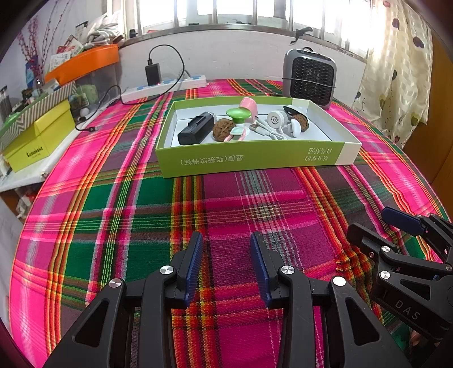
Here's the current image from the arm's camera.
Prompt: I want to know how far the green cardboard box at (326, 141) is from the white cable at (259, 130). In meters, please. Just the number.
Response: 0.097

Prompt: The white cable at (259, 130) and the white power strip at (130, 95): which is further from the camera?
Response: white power strip

